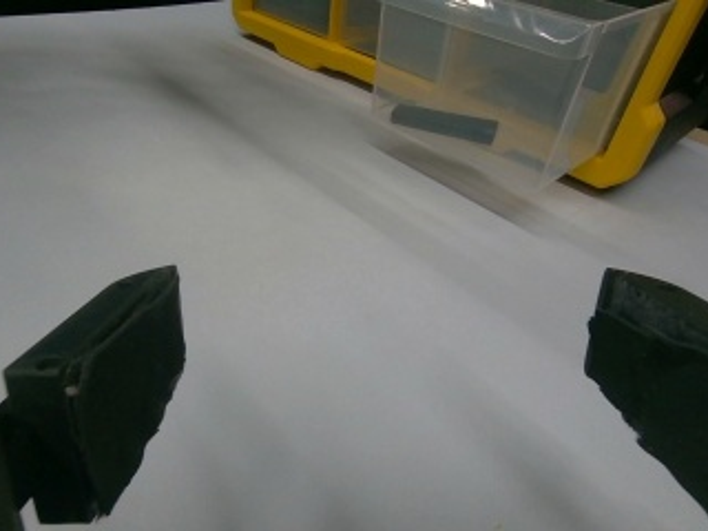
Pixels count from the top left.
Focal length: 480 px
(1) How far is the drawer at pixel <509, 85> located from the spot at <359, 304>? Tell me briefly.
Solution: ~4.7 in
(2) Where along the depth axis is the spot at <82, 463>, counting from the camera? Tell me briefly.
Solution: 2.4 in or so.
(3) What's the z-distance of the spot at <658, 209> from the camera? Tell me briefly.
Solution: Approximately 11.4 in.
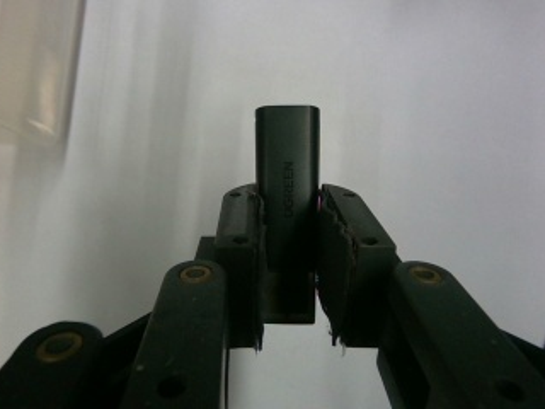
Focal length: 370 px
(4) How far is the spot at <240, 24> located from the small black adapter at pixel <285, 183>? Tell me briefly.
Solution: ~5.7 in
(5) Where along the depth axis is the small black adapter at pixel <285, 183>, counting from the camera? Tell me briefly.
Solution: 3.9 in or so.
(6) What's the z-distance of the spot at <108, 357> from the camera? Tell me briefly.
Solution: Approximately 2.3 in.
